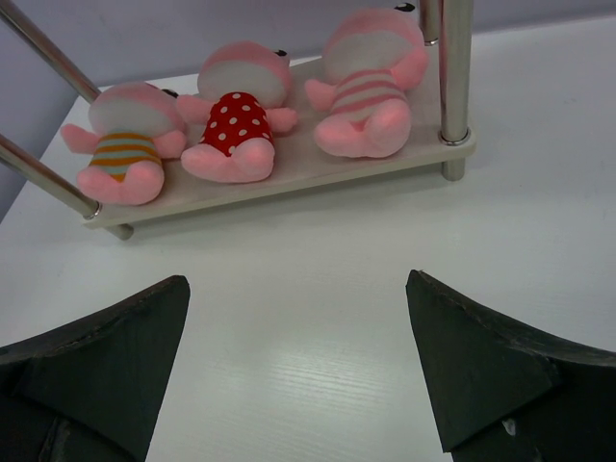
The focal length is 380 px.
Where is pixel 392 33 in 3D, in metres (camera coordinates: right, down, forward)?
(0.078, -0.190, 0.358)

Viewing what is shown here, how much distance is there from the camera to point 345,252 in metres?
0.43

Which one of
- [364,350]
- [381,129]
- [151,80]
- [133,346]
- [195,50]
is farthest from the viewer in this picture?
[151,80]

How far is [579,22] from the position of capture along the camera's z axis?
0.48m

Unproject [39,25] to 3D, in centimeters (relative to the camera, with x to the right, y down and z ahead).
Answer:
(-49.1, -37.8, 68.4)

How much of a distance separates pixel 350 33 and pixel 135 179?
0.901 ft

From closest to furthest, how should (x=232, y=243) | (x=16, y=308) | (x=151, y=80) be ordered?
(x=232, y=243), (x=16, y=308), (x=151, y=80)

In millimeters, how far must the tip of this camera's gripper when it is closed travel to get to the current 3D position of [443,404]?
66

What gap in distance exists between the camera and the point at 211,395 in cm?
39.9

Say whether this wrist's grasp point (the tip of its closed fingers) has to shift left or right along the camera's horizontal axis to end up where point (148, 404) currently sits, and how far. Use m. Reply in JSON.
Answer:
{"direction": "left", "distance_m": 0.043}

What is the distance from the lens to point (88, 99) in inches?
20.72

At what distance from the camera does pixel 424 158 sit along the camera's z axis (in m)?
0.38

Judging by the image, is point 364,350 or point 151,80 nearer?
point 364,350

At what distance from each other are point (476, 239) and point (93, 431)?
0.38 metres

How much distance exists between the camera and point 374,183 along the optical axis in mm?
462

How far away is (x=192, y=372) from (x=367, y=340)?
19.7cm

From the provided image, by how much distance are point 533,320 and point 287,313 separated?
0.24 metres

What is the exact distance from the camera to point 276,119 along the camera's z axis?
0.42m

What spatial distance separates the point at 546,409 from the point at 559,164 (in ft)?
1.38

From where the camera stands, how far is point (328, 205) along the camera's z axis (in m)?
0.47

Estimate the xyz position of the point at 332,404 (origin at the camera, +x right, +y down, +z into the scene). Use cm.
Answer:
(2.1, 16.2, 35.8)

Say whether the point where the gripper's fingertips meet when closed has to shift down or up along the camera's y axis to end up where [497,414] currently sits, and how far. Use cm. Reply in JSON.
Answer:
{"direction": "down", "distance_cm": 1.9}

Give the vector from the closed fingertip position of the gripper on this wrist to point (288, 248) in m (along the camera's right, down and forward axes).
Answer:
(-0.021, -0.001, 0.307)

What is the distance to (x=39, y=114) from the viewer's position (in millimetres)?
756

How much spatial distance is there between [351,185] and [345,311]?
0.16 meters

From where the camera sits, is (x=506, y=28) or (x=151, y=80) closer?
(x=506, y=28)

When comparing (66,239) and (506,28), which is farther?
(66,239)
